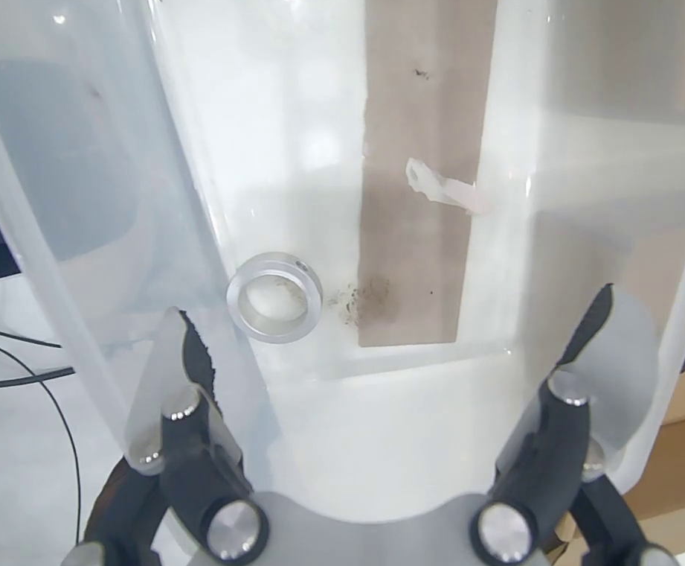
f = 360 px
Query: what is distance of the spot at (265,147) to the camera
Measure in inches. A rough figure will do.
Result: 7in
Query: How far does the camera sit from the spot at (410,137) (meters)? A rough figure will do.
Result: 0.17m
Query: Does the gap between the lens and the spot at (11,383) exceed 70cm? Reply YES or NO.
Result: YES
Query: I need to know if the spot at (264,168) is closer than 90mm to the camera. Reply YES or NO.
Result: NO
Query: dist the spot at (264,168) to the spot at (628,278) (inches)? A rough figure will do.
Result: 6in
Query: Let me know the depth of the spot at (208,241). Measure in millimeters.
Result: 188mm
